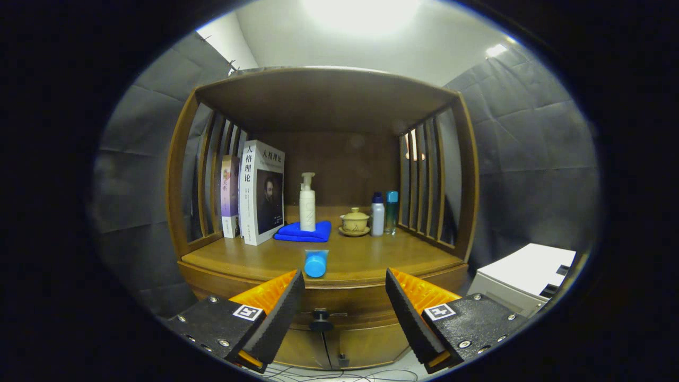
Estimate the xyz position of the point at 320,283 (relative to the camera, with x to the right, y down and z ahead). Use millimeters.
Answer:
(-36, 148, 231)

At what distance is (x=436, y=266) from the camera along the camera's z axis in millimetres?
263

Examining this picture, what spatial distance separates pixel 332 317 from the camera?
0.735ft

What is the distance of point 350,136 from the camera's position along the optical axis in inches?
22.78

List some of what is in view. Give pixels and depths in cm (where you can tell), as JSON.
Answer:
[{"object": "drawer", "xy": [360, 310], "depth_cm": 22.7}, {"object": "countertop", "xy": [366, 257], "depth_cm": 33.0}, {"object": "lidded yellow cup", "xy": [355, 221], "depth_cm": 46.7}, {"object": "white pump bottle", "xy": [306, 204], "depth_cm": 46.8}, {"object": "white box", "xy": [525, 275]}, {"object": "folded blue cloth", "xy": [303, 236], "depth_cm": 42.2}]

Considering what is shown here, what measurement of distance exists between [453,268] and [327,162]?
0.51 m

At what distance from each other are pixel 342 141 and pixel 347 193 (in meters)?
0.21

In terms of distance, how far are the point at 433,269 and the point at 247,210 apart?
15.89 inches

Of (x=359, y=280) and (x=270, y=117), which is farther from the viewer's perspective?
(x=270, y=117)

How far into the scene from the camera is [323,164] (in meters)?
0.57

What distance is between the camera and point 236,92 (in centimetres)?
24.5

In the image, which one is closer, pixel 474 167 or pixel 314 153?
pixel 474 167

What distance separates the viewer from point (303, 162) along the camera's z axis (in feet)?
1.85

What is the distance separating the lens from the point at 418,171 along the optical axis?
0.46m

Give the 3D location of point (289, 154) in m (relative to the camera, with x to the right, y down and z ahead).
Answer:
(-0.186, -0.170, 0.556)

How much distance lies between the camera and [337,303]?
222 mm

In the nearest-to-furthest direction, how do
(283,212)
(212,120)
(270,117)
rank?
1. (212,120)
2. (270,117)
3. (283,212)

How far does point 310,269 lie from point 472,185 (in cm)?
32.1
